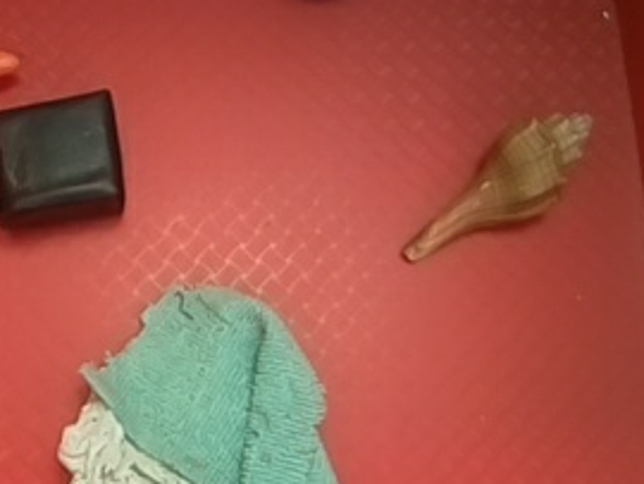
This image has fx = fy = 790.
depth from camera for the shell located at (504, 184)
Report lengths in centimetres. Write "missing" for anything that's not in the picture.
Approximately 32.9 centimeters
